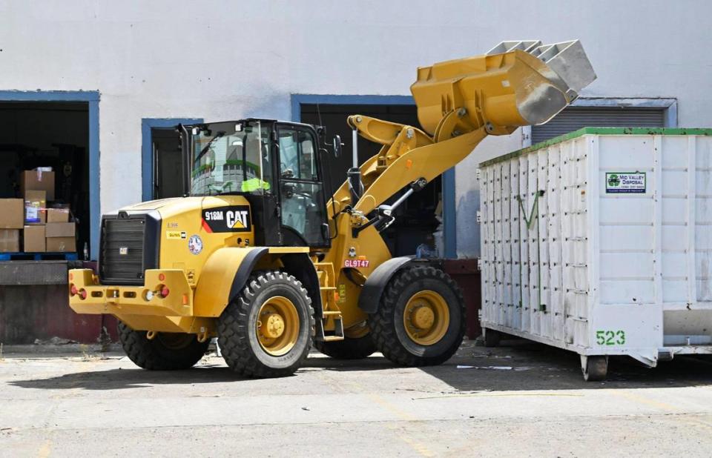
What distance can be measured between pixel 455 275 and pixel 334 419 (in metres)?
8.30

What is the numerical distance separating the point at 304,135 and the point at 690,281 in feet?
15.8

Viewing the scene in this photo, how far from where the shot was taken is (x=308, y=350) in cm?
1213

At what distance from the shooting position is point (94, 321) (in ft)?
53.1

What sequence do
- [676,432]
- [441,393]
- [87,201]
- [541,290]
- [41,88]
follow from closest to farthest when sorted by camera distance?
1. [676,432]
2. [441,393]
3. [541,290]
4. [41,88]
5. [87,201]

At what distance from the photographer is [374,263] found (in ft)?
45.2

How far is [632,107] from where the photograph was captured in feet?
58.6

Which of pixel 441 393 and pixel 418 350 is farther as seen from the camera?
pixel 418 350

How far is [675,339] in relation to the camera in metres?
11.4

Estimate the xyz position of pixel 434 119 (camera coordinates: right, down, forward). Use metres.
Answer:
(1.08, -1.51, 14.69)

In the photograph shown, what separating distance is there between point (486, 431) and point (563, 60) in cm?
693

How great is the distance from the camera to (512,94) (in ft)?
44.5

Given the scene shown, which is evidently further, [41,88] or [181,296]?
[41,88]

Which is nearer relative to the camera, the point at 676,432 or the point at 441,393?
the point at 676,432

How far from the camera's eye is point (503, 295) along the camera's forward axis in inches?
581

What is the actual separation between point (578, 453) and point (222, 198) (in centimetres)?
610

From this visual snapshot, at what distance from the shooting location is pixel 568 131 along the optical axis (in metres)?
17.9

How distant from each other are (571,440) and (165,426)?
3.20 metres

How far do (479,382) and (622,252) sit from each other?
2084 mm

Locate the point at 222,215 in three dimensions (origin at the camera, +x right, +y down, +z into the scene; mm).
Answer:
(-1531, -157, 12141)

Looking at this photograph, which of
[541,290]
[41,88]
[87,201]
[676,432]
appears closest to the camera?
[676,432]

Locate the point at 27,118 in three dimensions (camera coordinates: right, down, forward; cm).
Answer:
(-722, -244, 2336)

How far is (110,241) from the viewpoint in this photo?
12078mm
